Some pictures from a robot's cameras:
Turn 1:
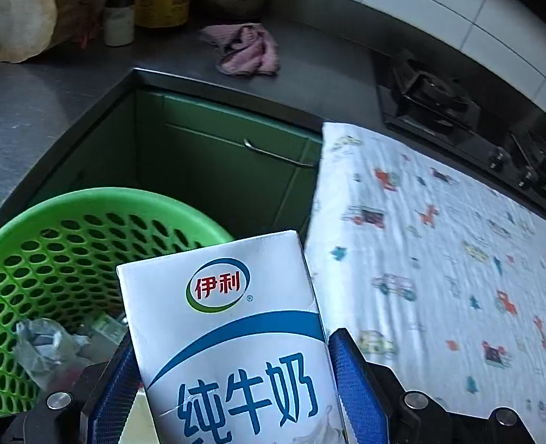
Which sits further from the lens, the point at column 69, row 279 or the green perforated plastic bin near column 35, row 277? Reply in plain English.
The point at column 69, row 279 is further away.
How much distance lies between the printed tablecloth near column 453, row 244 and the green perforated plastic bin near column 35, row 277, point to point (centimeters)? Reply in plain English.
About 47.9 centimeters apart.
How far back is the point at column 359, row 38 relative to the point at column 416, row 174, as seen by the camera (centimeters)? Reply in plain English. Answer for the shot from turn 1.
About 38.6 centimeters.
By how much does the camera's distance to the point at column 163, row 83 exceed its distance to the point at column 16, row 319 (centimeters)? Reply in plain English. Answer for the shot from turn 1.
25.8 centimeters, approximately.
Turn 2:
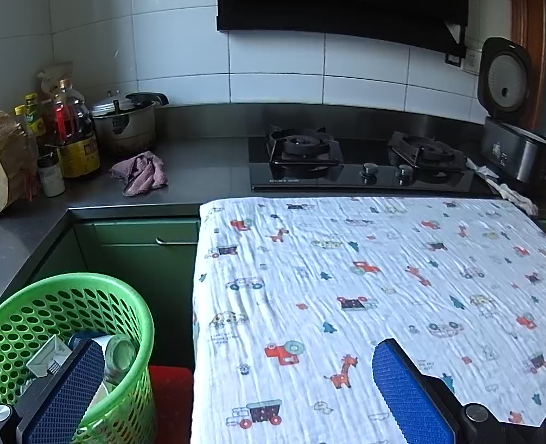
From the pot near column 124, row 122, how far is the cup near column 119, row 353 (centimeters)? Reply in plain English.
That's roughly 70.9 centimeters.
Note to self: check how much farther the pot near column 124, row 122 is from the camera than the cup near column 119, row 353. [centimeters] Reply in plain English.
By about 47.7 centimeters.
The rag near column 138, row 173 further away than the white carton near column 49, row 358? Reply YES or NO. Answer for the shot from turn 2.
YES
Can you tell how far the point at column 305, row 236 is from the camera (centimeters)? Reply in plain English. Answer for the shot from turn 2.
About 57.7 centimeters from the camera.
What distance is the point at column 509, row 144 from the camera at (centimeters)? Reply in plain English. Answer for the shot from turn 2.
Roughly 84.8 centimeters.
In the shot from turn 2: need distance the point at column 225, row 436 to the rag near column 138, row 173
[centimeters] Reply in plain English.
That's roughly 68.4 centimeters.
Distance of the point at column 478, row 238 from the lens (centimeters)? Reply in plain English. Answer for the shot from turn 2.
It's about 58.7 centimeters away.
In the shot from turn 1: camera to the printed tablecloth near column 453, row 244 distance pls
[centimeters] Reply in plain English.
I'd estimate 38.0 centimeters.
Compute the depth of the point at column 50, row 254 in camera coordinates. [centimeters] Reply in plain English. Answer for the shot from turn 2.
I'd estimate 59.7 centimeters.
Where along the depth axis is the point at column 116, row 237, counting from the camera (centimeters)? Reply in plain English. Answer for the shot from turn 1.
Estimated at 31.2 centimeters.
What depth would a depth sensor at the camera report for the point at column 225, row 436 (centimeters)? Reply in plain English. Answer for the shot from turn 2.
About 26.5 centimeters.
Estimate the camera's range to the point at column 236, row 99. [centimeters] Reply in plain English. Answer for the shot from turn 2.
Estimated at 110.8 centimeters.
